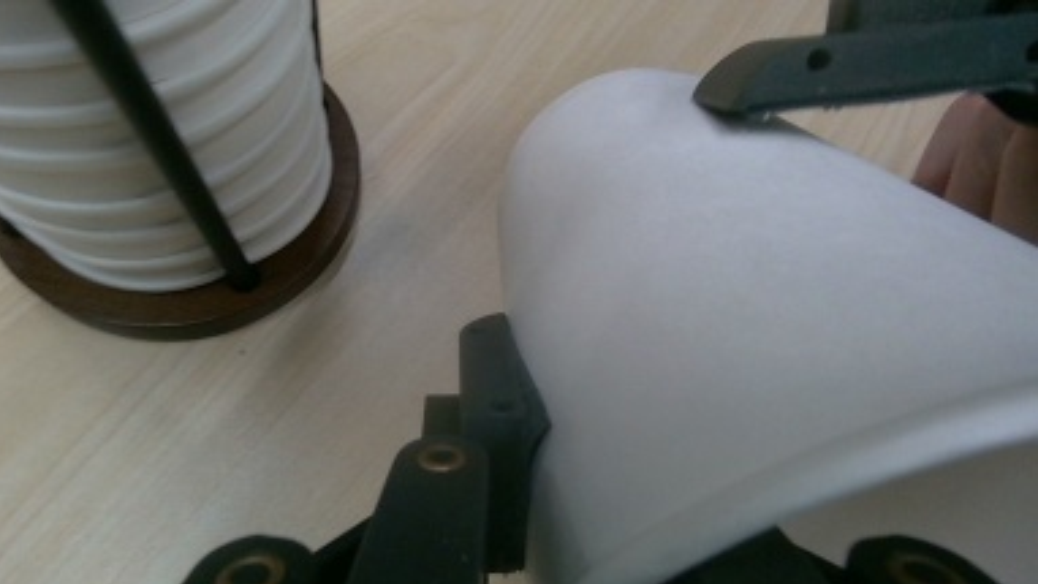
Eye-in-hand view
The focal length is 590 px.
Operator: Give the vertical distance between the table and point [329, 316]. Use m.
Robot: 0.000 m
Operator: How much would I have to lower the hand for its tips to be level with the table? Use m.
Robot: 0.060 m
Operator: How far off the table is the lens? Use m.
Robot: 0.166 m
